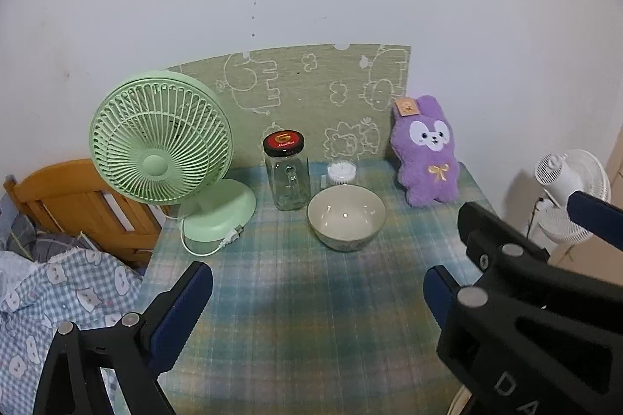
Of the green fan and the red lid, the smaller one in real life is the red lid.
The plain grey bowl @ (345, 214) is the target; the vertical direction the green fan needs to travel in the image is down.
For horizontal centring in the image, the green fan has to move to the right.
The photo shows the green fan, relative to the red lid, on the left.
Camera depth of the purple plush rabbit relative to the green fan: farther.
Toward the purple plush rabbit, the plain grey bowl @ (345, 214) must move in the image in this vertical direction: up.
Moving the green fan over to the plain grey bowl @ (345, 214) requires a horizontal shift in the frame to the right.
